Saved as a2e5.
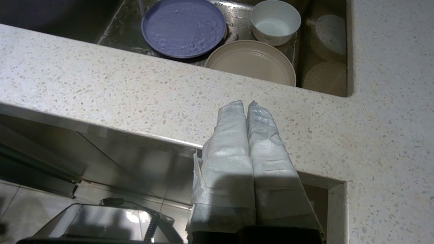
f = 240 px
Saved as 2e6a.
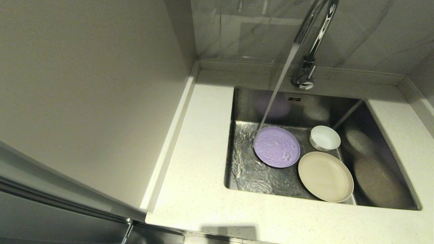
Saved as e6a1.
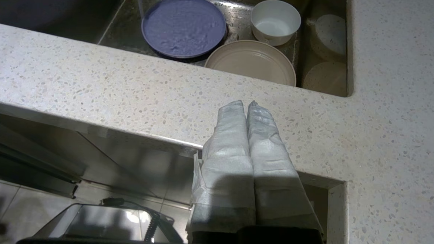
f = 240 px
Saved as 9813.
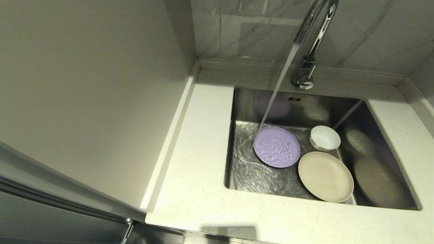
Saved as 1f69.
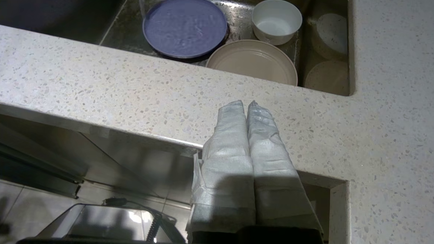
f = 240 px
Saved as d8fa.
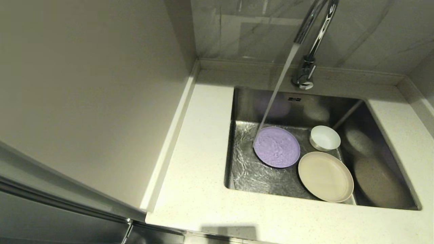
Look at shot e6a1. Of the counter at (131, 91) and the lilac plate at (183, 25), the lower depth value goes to the counter.
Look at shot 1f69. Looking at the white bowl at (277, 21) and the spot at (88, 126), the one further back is the white bowl at (277, 21).
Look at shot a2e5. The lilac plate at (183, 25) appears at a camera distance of 58 centimetres.
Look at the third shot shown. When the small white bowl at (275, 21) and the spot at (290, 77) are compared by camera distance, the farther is the small white bowl at (275, 21).
